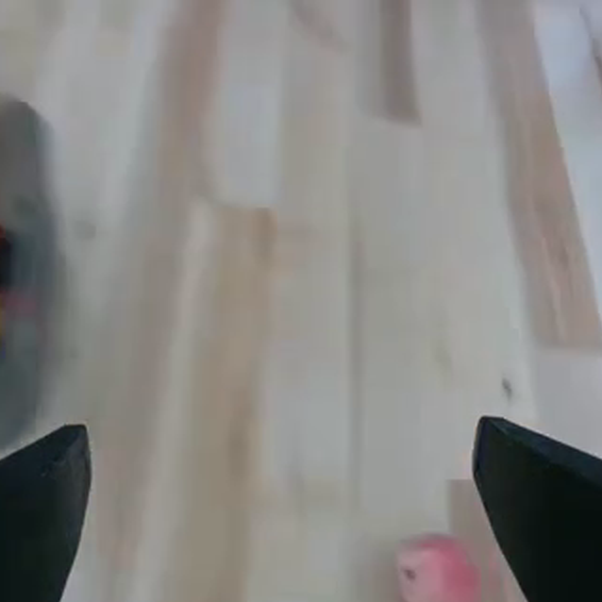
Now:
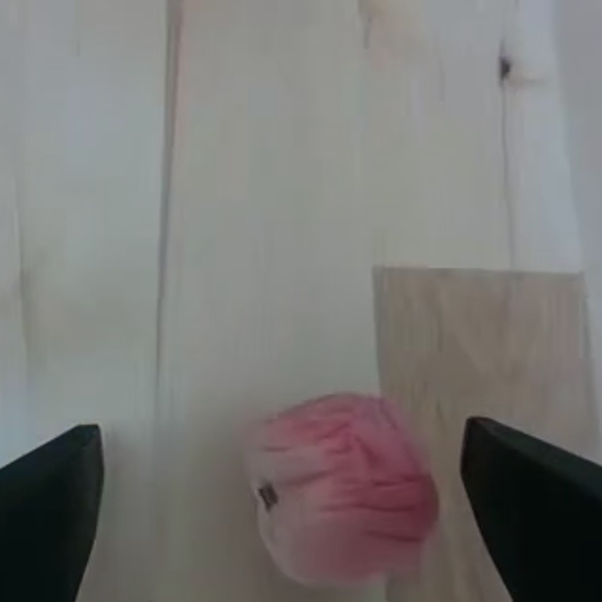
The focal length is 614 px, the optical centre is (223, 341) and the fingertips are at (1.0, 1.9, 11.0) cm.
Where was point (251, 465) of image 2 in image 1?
[401, 565]
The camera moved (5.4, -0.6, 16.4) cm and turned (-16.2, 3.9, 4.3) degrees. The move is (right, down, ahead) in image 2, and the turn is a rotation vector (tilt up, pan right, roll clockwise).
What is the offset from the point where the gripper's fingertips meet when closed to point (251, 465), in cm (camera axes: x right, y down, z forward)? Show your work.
Same point in image 1: (401, 565)
Lens distortion: small
Corrected for the turn = (401, 565) rotated by (16.2, -3.9, -4.3) degrees = (357, 369)
Disparity in x = 357 - 251 = 106 px
Pixels from centre = 357 - 223 = 134 px
Depth = (focal length * move right - pixels from centre * move ahead) / disparity = (614 * 5.4 - 134 * 16.4) / 106 = (3315.6 - 2197.6) / 106 = 1118 / 106 = 10.5 cm
Right of the camera = (x - centre x) * depth / focal length = (251 - 223) * 10.5 / 614 = 0.5 cm
Down from the camera = (y - centre y) * depth / focal length = (465 - 341) * 10.5 / 614 = 2.1 cm
From the fingertips = (right, down, depth) - fingertips = (0.5, 2.1, 10.5) - (1.0, 1.9, 11.0) = (-0.5, 0.2, -0.5) cm
If I closed now, would that point be between the fingertips? yes
